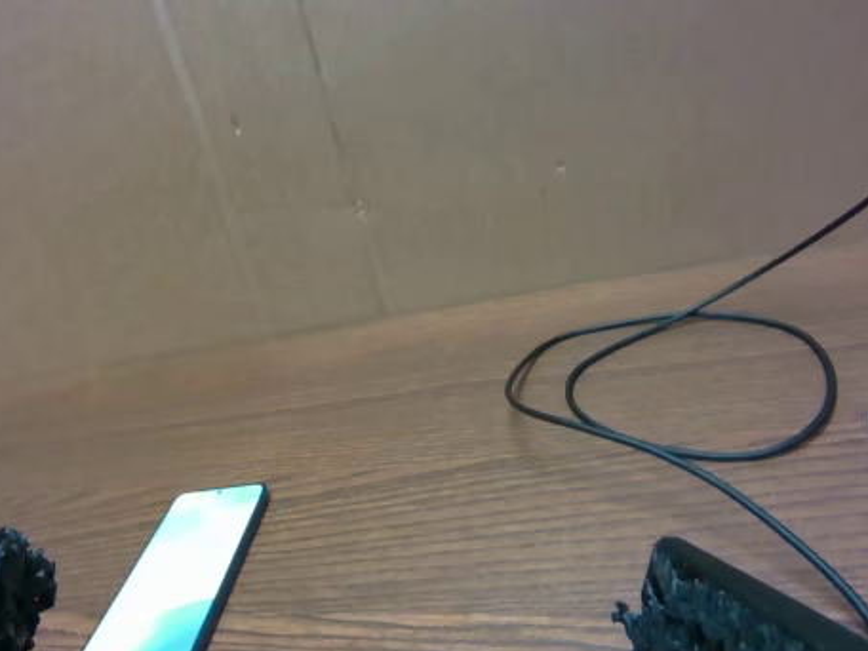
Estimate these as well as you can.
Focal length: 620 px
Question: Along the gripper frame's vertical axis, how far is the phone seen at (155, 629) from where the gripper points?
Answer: Down: 0.217 m.

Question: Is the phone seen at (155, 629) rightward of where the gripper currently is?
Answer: No.

